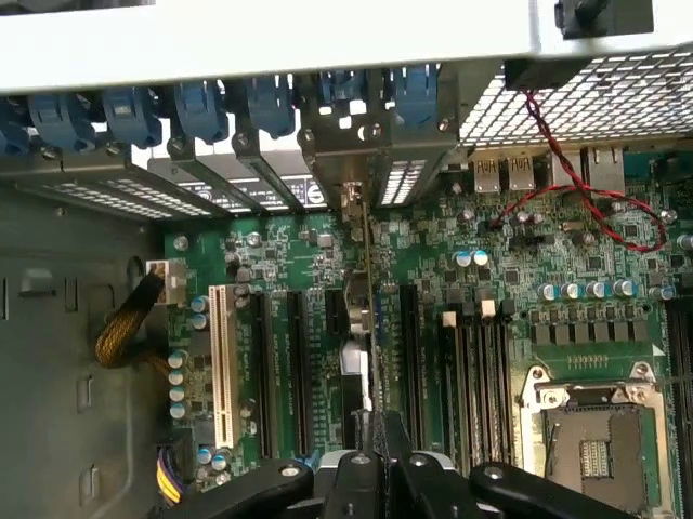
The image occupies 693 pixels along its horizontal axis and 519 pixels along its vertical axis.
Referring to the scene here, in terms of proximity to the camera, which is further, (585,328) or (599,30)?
(585,328)

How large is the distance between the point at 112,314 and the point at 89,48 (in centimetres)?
14.3

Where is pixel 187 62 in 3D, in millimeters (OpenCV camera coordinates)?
(-33, -43, 90)

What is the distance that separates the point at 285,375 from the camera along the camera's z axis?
0.24 metres

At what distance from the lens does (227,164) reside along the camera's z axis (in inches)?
5.74

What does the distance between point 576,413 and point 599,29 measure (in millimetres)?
205

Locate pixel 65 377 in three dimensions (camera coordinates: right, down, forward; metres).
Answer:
(-0.113, 0.046, 0.170)

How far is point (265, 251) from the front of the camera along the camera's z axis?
0.24 metres

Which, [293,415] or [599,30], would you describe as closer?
[599,30]

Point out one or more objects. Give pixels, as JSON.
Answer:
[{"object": "gpu", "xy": [369, 323]}]

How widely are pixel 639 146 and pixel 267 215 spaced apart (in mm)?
196

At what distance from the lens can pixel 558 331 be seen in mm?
227

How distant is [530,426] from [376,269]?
119mm

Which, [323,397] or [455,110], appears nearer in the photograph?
[455,110]

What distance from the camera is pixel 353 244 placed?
0.24m

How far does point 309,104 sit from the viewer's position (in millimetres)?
128

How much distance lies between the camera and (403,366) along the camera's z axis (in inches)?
9.25

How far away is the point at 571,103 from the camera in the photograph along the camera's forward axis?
15.4 centimetres
